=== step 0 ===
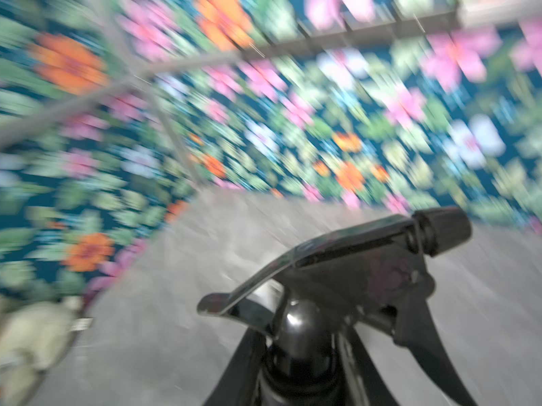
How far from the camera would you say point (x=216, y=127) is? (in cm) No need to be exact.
71 cm.
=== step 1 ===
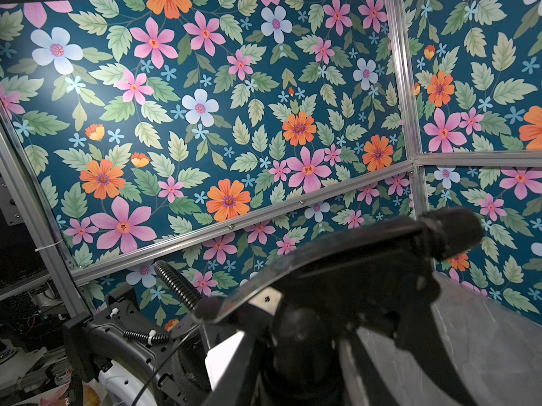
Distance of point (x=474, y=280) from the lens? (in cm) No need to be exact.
65 cm.
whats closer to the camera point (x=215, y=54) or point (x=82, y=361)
Point (x=82, y=361).
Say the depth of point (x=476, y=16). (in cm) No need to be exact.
47 cm.
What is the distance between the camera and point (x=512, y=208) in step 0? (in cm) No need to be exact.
43 cm.
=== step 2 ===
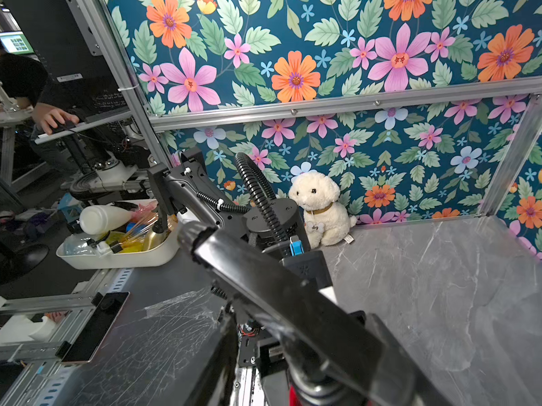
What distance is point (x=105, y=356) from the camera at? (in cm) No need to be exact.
59 cm.
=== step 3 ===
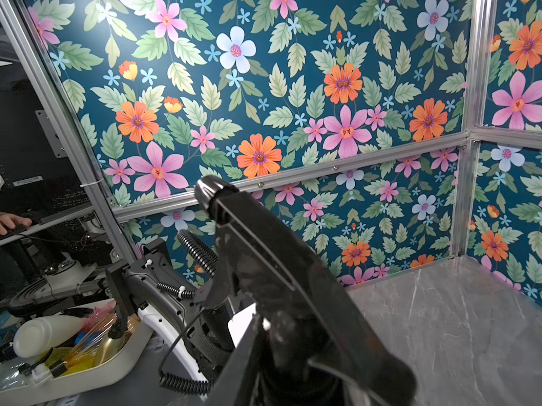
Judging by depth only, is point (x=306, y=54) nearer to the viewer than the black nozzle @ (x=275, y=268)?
No.
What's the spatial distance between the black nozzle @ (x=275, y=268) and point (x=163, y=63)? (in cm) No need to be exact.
60 cm.
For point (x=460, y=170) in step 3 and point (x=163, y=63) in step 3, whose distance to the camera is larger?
Point (x=460, y=170) in step 3.
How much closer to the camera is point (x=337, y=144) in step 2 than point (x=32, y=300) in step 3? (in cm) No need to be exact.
45 cm.
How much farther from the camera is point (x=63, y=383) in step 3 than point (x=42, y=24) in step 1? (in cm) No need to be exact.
9 cm.
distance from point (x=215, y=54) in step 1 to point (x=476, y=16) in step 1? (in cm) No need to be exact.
63 cm.
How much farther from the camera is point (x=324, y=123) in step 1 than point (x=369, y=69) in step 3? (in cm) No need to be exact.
12 cm.
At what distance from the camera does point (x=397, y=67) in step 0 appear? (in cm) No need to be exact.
39 cm.
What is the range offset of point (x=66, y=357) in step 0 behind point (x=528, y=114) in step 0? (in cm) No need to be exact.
23 cm.
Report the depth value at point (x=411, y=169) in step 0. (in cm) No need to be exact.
49 cm.
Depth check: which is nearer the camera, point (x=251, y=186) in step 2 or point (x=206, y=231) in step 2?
Point (x=206, y=231) in step 2.
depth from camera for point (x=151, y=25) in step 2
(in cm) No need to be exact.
51 cm.
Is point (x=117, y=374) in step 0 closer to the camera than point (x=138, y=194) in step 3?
Yes.
